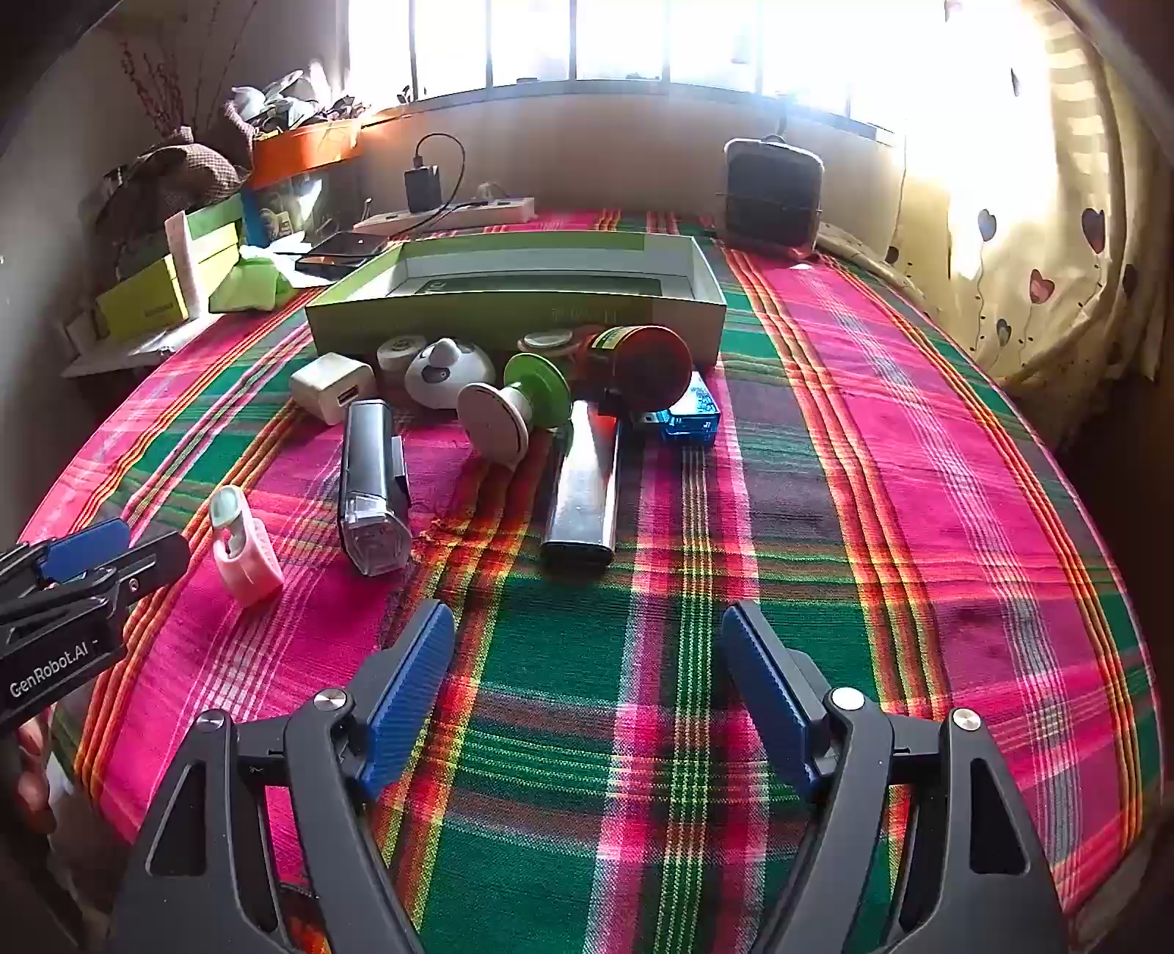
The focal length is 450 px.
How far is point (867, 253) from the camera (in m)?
0.463
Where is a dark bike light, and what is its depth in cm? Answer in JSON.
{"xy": [370, 487], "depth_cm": 12.5}
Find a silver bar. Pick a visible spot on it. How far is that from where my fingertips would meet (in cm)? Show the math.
Where the fingertips would meet: at (587, 616), depth ≈ 12.9 cm
Silver bar: at (582, 487), depth ≈ 14.7 cm
Forward = object depth - fingertip depth = 14.7 - 12.9 = 1.8 cm
Right of the fingertips ≈ -0.1 cm
Down from the fingertips ≈ -3.8 cm
Distance = √(forward² + right² + down²) = √(1.8² + (-0.1)² + (-3.8)²) = 4.2 cm
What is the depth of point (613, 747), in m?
0.097
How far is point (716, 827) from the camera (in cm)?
8.1
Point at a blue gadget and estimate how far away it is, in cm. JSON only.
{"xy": [690, 418], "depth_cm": 17.1}
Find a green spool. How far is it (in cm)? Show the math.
Location: (539, 388)
Edge pixels: (517, 354), (562, 425)
Span in pixels = √((562 - 517)² + (425 - 354)²) = 84 px
Physical span ≈ 3.3 cm
Distance = focal length × physical span / span in pixels = 450 × 3.3 / 84 = 17.7 cm
